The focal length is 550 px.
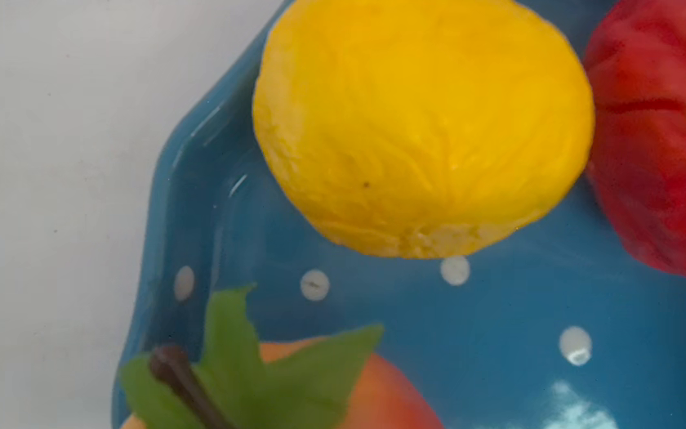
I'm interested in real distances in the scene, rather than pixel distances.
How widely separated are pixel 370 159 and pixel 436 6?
24 mm

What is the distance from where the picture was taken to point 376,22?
8.0 centimetres

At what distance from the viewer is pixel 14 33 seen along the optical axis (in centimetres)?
13.2

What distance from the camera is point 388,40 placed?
0.079m

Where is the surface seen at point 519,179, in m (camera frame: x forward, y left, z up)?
(0.083, -0.025, 0.005)

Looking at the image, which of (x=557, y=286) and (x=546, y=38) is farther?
(x=557, y=286)

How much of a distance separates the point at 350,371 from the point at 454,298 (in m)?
0.055

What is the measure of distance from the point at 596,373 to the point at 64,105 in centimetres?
14.2

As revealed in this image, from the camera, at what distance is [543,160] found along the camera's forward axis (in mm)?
84

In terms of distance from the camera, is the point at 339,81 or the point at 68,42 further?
the point at 68,42

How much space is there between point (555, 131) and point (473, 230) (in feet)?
0.061

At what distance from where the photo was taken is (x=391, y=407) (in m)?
0.085

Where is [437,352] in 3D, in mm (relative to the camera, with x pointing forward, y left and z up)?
(131, -21, -29)

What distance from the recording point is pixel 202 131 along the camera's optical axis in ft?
0.367

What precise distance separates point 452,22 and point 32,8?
11.1cm

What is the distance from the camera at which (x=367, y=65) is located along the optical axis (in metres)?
0.078

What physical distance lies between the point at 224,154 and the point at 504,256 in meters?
0.068

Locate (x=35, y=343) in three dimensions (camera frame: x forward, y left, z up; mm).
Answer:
(130, 76, -30)

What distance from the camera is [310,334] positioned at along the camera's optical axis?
127mm

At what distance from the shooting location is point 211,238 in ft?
0.398

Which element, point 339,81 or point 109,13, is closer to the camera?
point 339,81
